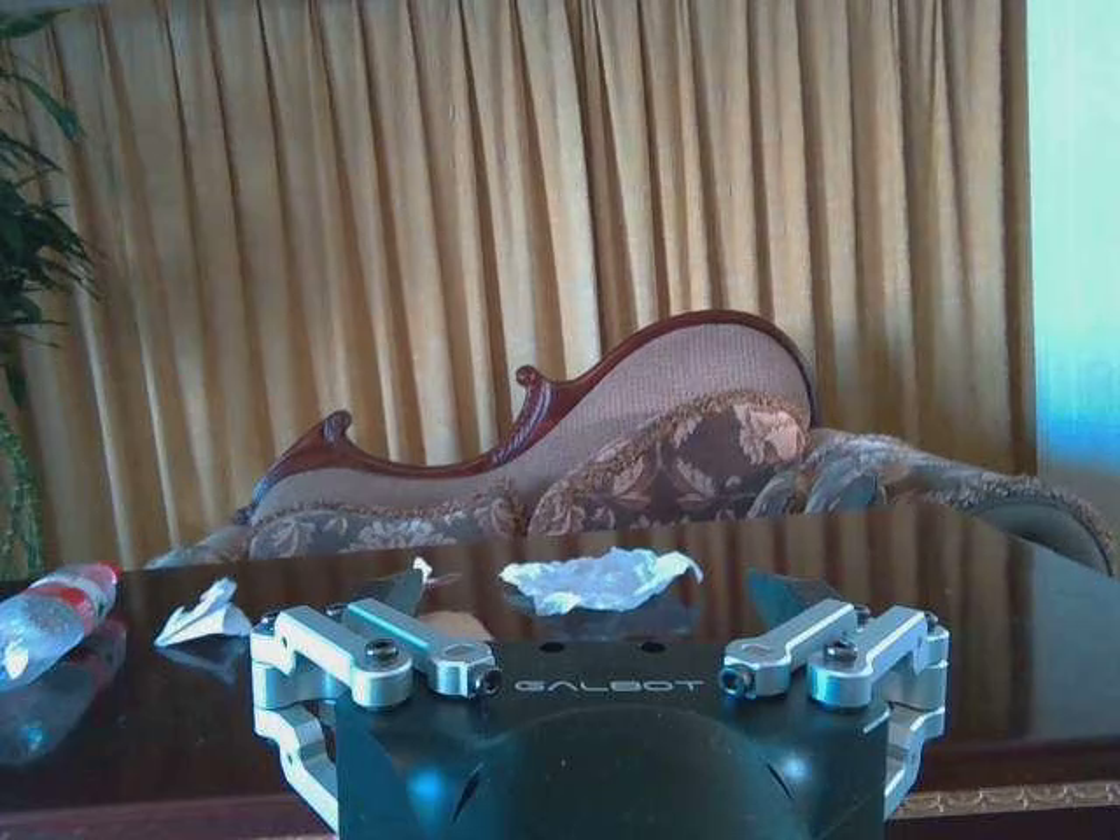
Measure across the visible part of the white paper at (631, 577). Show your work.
Physical size ≈ 16.8 cm
Edges: (517, 586), (701, 573)
Size in pixels = sqrt((701 - 517)^2 + (586 - 573)^2) = 184 px
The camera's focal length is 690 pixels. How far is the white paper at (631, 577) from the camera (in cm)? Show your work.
Distance = focal length * physical size / size in pixels = 690 * 16.8 / 184 = 63.0 cm
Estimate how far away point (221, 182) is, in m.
2.441
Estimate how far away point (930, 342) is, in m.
2.501
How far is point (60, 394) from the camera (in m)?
2.519
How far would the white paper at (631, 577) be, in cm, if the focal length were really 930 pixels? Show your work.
Distance = focal length * physical size / size in pixels = 930 * 16.8 / 184 = 84.9 cm
